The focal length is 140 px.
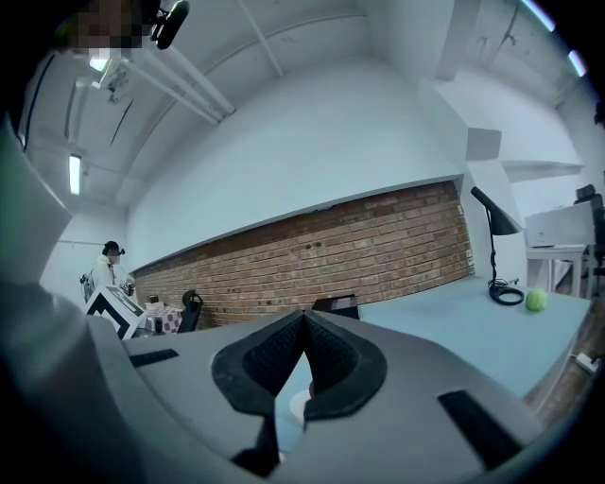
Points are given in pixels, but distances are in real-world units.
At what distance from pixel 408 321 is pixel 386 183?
72.5 centimetres

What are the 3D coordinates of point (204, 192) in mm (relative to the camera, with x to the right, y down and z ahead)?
(-937, -451, 1131)

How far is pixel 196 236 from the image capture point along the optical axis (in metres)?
1.12

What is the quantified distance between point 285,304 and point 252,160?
1.13 m

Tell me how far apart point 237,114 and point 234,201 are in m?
1.04

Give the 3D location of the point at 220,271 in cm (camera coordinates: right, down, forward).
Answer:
(-77.2, 28.5, 117.8)

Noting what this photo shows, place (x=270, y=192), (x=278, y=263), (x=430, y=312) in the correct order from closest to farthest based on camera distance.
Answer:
(x=430, y=312)
(x=270, y=192)
(x=278, y=263)

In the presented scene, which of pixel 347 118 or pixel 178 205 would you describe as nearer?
pixel 347 118

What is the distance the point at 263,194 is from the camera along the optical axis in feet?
3.09

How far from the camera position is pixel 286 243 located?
1016 mm

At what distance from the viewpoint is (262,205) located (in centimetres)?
93.8

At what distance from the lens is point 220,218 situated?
3.422 feet

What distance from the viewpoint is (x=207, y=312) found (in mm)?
1209

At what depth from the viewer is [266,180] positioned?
94.5cm

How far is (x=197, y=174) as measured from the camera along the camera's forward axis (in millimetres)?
1199

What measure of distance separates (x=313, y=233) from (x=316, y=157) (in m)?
0.51

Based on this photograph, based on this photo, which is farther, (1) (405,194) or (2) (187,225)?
(2) (187,225)
